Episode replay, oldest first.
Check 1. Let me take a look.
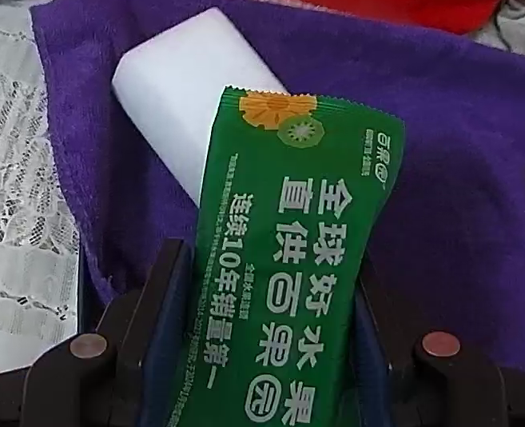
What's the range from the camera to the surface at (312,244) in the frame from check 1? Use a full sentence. The distance from the camera to the surface at (312,244) in the frame from check 1 is 10.3 cm.
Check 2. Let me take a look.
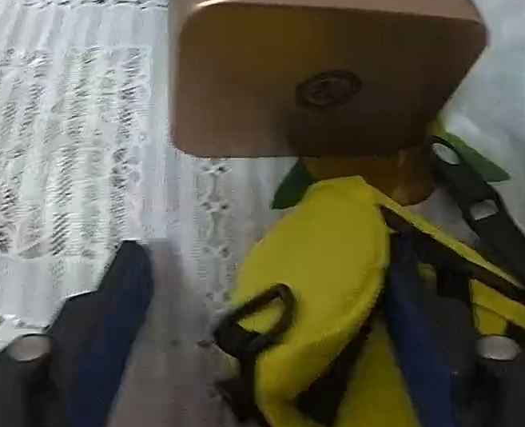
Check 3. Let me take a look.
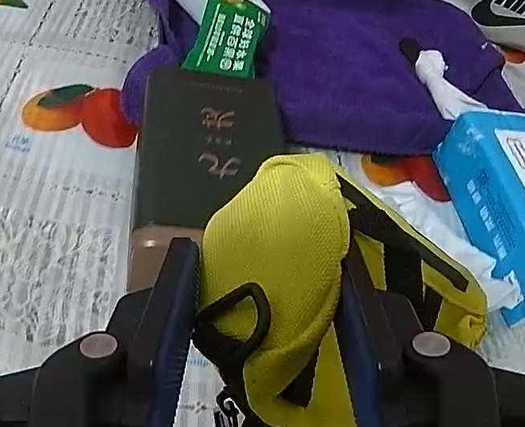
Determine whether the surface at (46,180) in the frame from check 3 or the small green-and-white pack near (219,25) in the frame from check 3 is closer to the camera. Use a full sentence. For the surface at (46,180) in the frame from check 3 versus the small green-and-white pack near (219,25) in the frame from check 3, closer to the camera is the surface at (46,180) in the frame from check 3.
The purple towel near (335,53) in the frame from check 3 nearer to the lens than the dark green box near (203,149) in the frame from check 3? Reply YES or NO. NO
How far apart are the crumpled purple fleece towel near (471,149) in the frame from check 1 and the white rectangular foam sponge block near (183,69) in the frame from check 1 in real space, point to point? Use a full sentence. The distance of the crumpled purple fleece towel near (471,149) in the frame from check 1 from the white rectangular foam sponge block near (183,69) in the frame from check 1 is about 17.7 cm.
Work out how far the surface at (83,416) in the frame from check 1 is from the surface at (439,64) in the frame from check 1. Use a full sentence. The surface at (83,416) in the frame from check 1 and the surface at (439,64) in the frame from check 1 are 25.5 cm apart.
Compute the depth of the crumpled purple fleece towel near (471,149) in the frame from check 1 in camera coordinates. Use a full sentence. The camera sees the crumpled purple fleece towel near (471,149) in the frame from check 1 at a depth of 26.5 cm.
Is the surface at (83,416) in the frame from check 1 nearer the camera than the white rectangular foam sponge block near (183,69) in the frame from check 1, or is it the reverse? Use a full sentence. When the surface at (83,416) in the frame from check 1 and the white rectangular foam sponge block near (183,69) in the frame from check 1 are compared by distance to the camera, the closer is the surface at (83,416) in the frame from check 1.
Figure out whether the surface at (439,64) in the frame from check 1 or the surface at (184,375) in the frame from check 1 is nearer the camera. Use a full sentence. Out of the surface at (184,375) in the frame from check 1 and the surface at (439,64) in the frame from check 1, closest to the camera is the surface at (184,375) in the frame from check 1.
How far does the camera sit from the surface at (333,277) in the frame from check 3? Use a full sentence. The surface at (333,277) in the frame from check 3 is at a depth of 10.2 cm.
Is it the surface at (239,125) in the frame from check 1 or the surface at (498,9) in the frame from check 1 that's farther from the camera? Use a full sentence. Comparing how far the surface at (239,125) in the frame from check 1 and the surface at (498,9) in the frame from check 1 are from the camera, the farther is the surface at (498,9) in the frame from check 1.
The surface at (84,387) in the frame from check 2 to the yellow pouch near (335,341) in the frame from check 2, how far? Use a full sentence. distance from the surface at (84,387) in the frame from check 2 to the yellow pouch near (335,341) in the frame from check 2 is roughly 5.0 cm
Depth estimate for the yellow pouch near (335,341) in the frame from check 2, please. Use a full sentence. The yellow pouch near (335,341) in the frame from check 2 sits 9.8 cm from the camera.
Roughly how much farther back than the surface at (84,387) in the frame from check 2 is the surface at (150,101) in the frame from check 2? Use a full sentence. The camera's distance to the surface at (150,101) in the frame from check 2 is greater than its distance to the surface at (84,387) in the frame from check 2 by 7.6 cm.
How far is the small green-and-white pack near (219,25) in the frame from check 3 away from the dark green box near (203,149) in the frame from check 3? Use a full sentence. The distance of the small green-and-white pack near (219,25) in the frame from check 3 from the dark green box near (203,149) in the frame from check 3 is about 15.0 cm.
